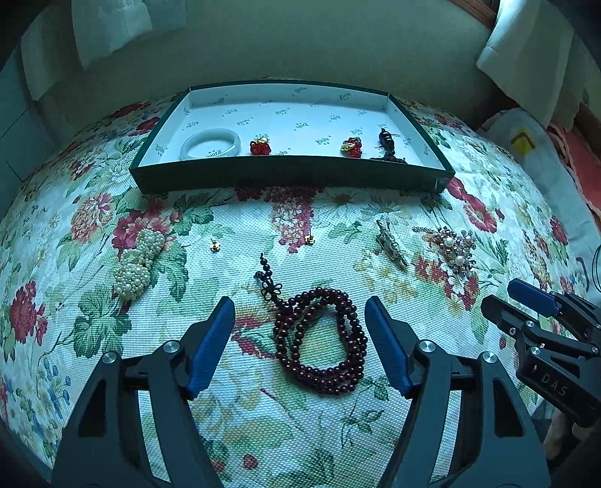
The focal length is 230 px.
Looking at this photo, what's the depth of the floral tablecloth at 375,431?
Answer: 107mm
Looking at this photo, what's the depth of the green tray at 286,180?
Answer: 205mm
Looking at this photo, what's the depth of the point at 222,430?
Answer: 101mm
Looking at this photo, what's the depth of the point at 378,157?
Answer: 240mm
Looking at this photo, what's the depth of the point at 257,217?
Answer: 189mm
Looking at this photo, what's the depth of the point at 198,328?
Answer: 85mm
